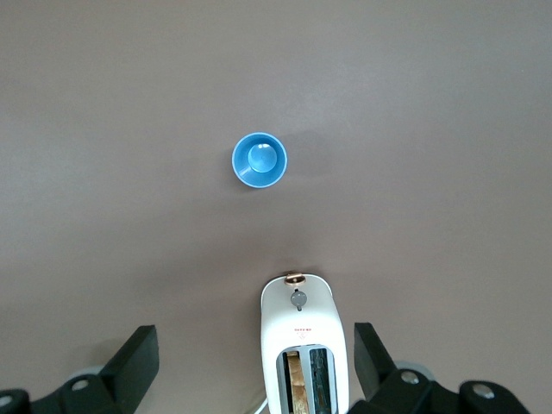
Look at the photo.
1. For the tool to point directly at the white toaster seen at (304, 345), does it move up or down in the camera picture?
down
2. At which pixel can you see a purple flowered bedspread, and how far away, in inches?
Not in frame
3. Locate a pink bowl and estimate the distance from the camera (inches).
No pink bowl visible
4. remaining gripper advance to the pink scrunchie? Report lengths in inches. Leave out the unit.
No pink scrunchie visible
